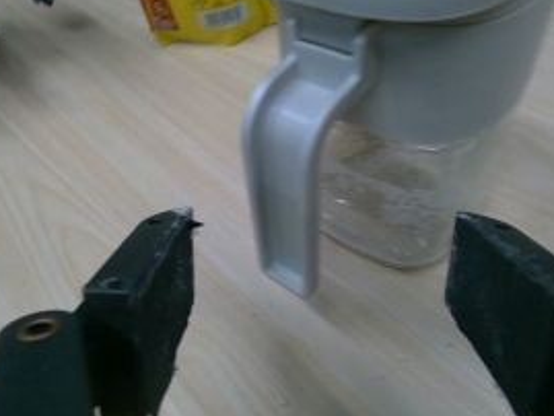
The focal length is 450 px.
Point (89, 149) is farther from the camera than point (552, 217) by 61 millimetres.
The depth gap between point (132, 328) and the farther point (44, 58) is 253 millimetres.
Point (221, 120) appears at a camera distance of 252 millimetres.
The distance from the camera to point (9, 244) is 211 millimetres.
